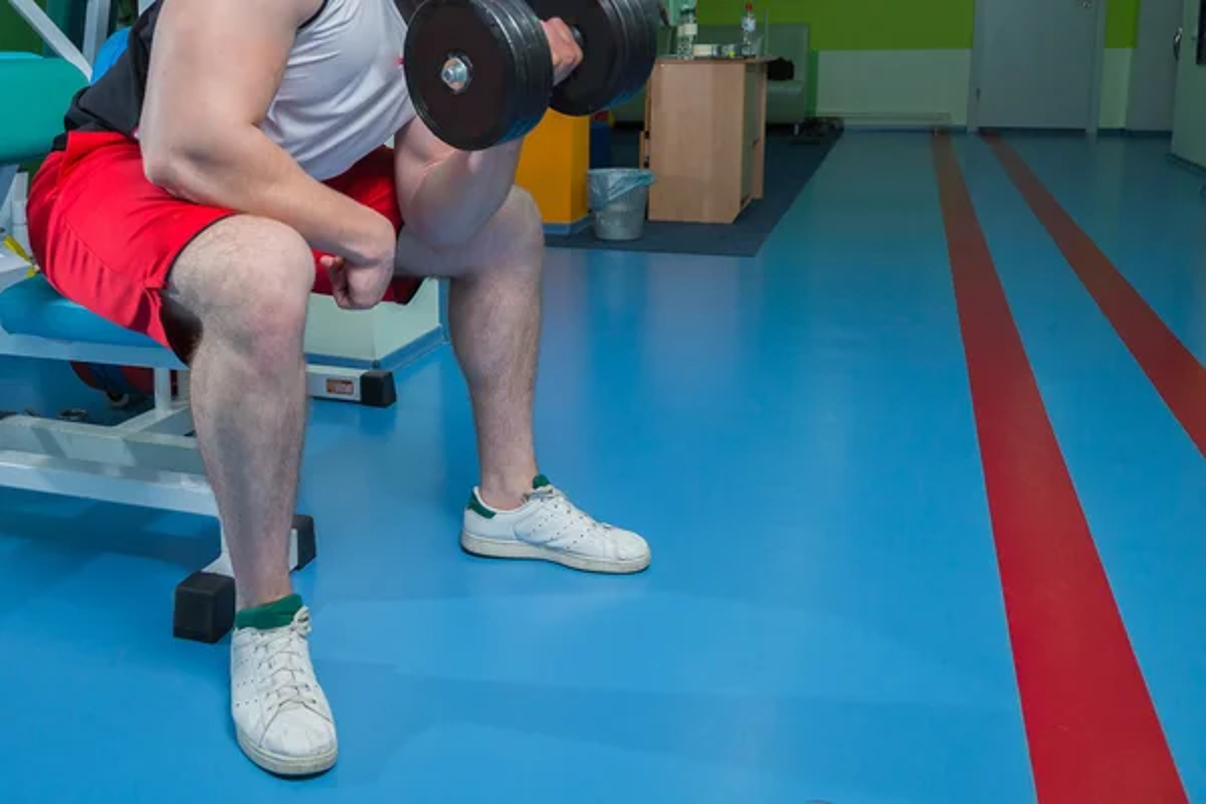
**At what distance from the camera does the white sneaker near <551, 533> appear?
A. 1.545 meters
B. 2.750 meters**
B. 2.750 meters

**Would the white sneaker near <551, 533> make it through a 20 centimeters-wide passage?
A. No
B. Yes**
B. Yes

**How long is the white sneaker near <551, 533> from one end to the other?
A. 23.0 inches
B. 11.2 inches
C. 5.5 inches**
B. 11.2 inches

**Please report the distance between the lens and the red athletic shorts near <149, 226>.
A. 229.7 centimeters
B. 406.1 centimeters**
A. 229.7 centimeters

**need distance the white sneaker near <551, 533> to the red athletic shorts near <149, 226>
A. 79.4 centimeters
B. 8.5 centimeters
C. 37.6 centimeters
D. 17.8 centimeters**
A. 79.4 centimeters

